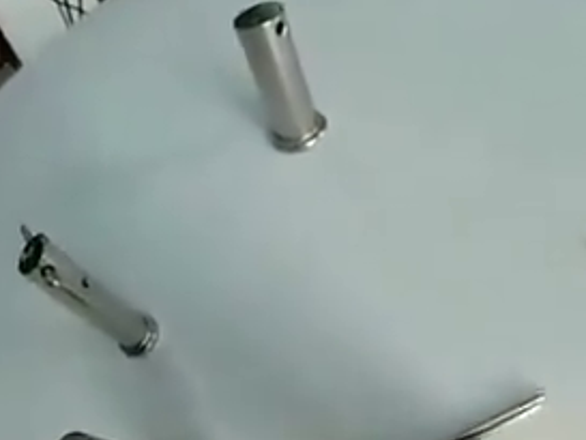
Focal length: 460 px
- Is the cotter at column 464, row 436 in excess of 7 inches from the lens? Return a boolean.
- False
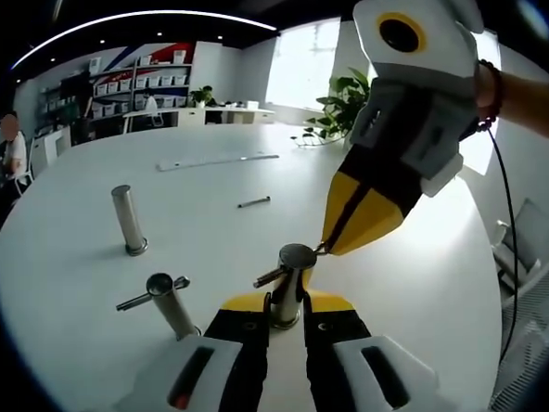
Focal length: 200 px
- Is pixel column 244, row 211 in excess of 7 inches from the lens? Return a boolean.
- True
